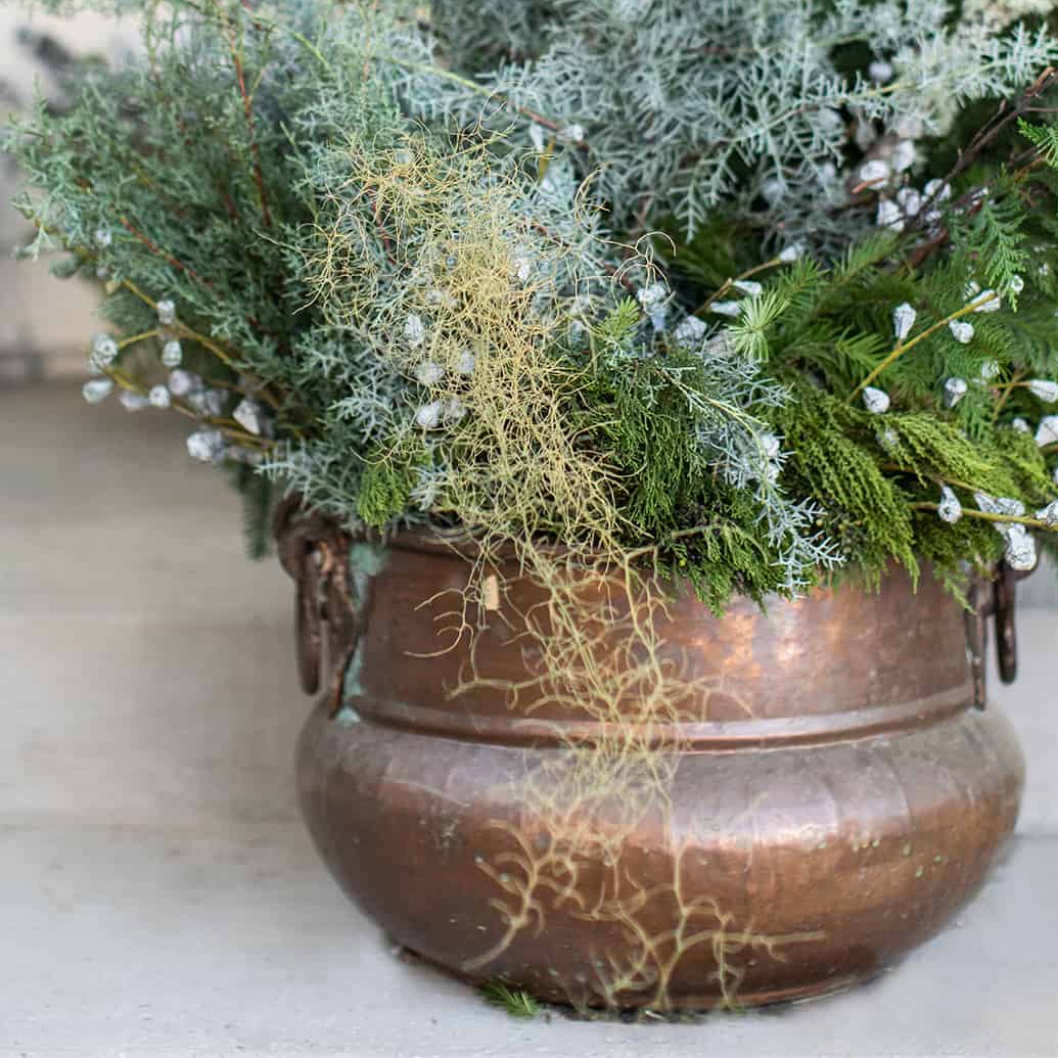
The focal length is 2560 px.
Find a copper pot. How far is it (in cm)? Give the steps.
Pixel: (675, 874)
Endpoints: (299, 746), (1012, 824)
Span in pixels = √((1012 - 299)² + (824 - 746)²) = 717 px
Actual span ≈ 39.0 cm
Distance from the camera = focal length × actual span / span in pixels = 2560 × 39.0 / 717 = 139.2 cm
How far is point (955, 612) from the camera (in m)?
1.476
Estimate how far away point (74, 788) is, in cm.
176.0
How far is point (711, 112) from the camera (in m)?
1.512
